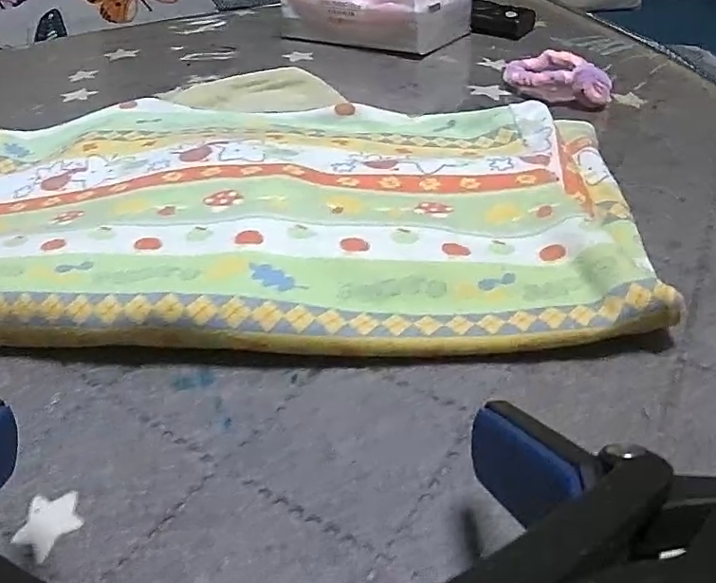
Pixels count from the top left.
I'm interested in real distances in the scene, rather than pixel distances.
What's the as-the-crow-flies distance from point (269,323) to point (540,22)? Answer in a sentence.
Taking depth into account, point (269,323) and point (540,22) are 43.6 centimetres apart.

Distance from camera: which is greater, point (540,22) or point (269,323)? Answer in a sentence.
From the camera's viewpoint, the farther of point (540,22) and point (269,323) is point (540,22).

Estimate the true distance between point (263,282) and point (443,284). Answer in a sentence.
Between point (263,282) and point (443,284), the distance is 5.9 centimetres.

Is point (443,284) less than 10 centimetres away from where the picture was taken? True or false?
false

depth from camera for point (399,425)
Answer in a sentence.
Relative to the camera, point (399,425) sits at a depth of 20.2 centimetres.

